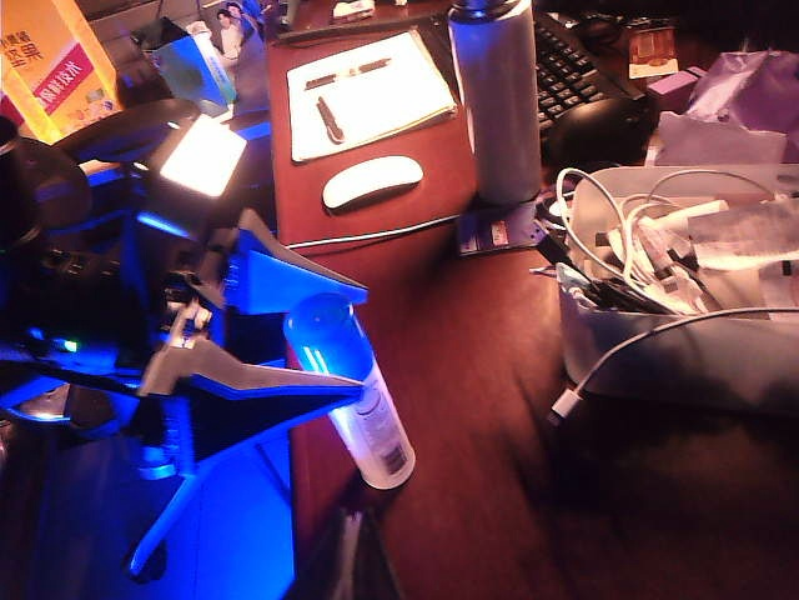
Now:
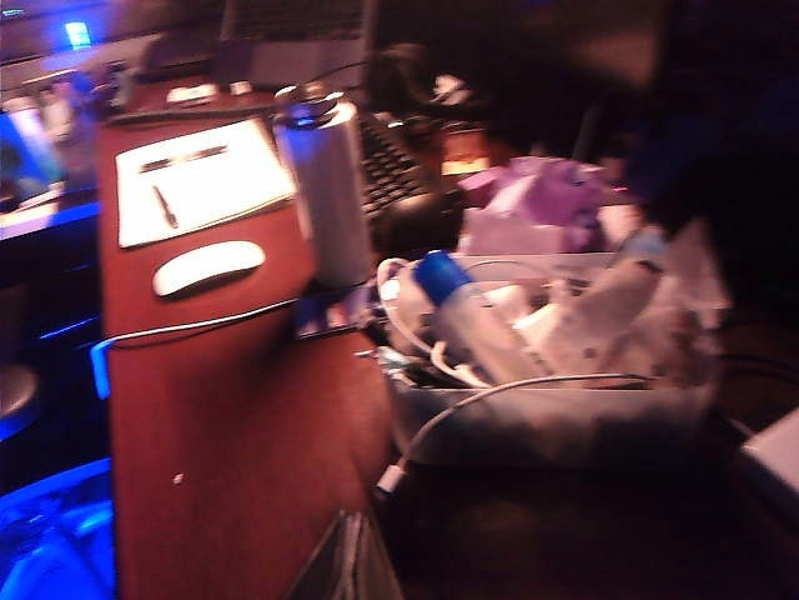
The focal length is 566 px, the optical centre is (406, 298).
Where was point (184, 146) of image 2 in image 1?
[348, 61]
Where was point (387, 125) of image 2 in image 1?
[564, 25]
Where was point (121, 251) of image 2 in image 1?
[294, 166]
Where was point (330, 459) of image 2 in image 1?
[493, 378]
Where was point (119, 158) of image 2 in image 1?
[289, 74]
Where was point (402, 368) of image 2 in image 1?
[584, 287]
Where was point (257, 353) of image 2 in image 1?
[420, 268]
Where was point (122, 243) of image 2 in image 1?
[295, 157]
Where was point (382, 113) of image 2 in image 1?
[556, 13]
